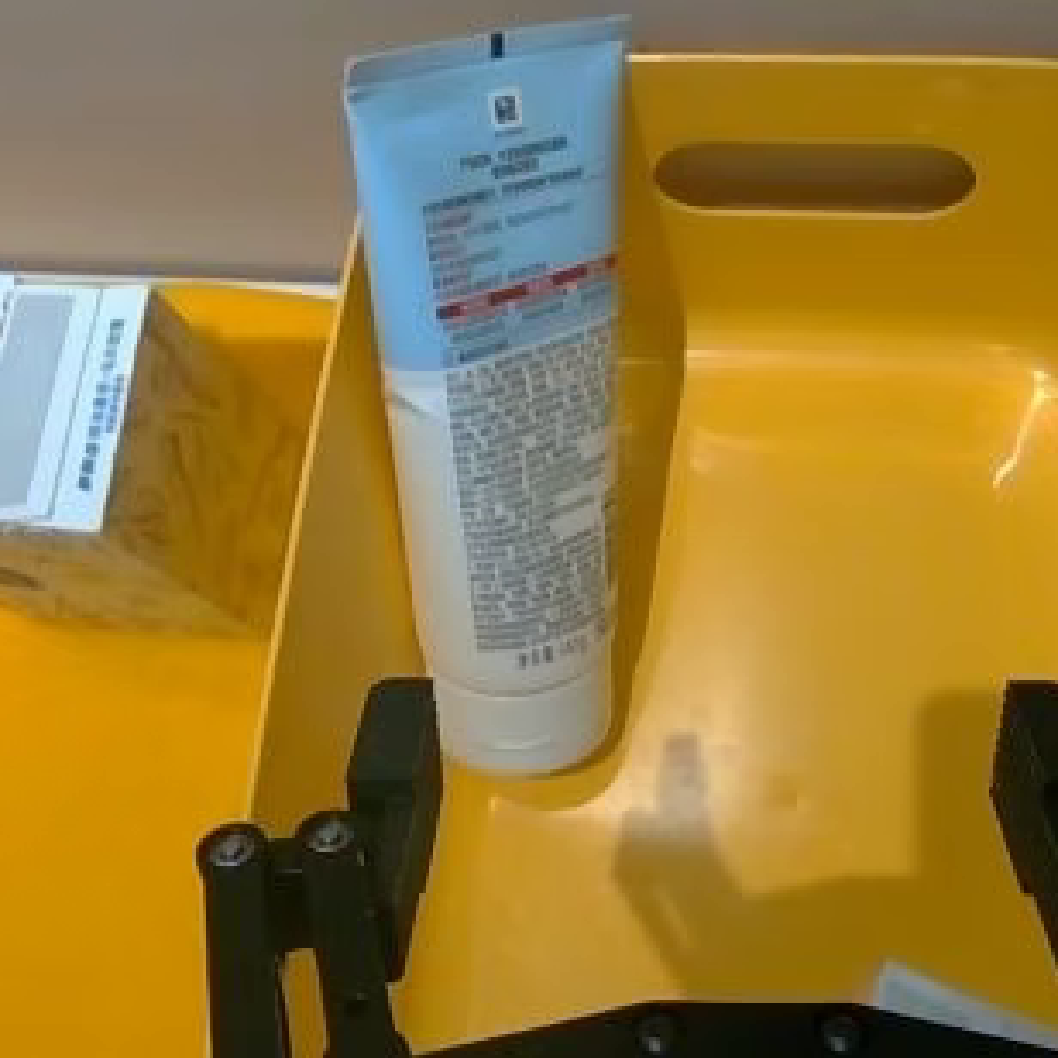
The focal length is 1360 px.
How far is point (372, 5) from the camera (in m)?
0.312
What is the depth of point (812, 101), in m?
0.316
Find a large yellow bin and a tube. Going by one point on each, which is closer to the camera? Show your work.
Large yellow bin: at (956, 444), depth ≈ 39.4 cm
Tube: at (482, 135), depth ≈ 28.1 cm
Compare the depths: 28.1 < 39.4
Answer: tube
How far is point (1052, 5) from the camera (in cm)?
29.1
